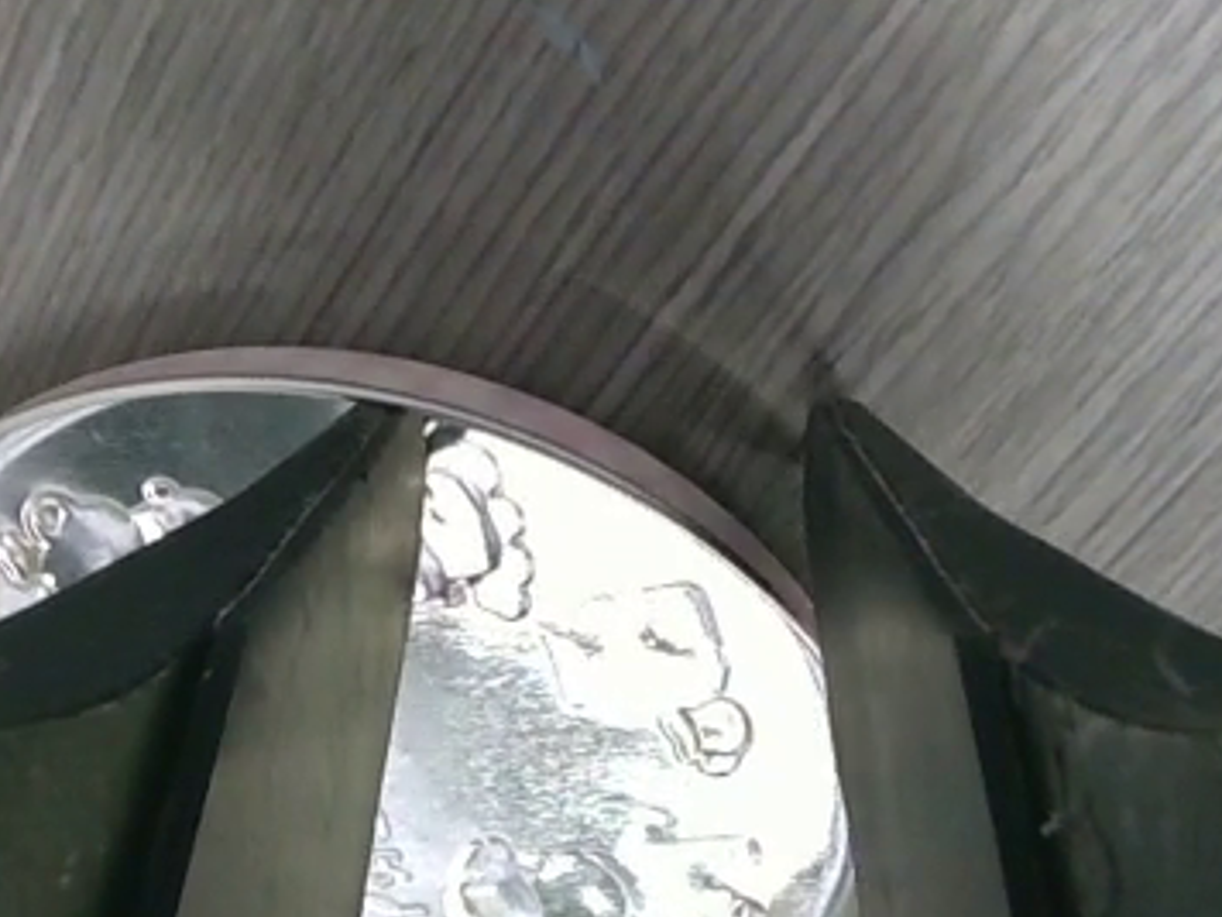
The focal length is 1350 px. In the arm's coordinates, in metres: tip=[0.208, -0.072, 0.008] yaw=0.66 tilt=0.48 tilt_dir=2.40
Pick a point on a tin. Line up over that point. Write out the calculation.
Tin: pixel (605, 877)
Going straight down, the gripper lands at: (610, 427)
Offset right in the picture: about -0.001 m
Offset up in the picture: about -0.069 m
Picture right, in the arm's axes = (cos(yaw), sin(yaw)) = (cos(0.66), sin(0.66)) = (0.790, 0.613)
Picture up, in the arm's axes = (-sin(yaw), cos(yaw)) = (-0.613, 0.790)
Move = offset right * picture right + offset up * picture up = -0.001 * (0.790, 0.613) + (-0.069) * (-0.613, 0.790) = (0.042, -0.055) m
Target = tip + move = (0.208, -0.072) + (0.042, -0.055) = (0.250, -0.127) m
Length of the move = sqrt(0.042^2 + (-0.055)^2) = 0.069 m
Lined up before the move (within 0.02 m)? 0.069 >= 0.02, so no
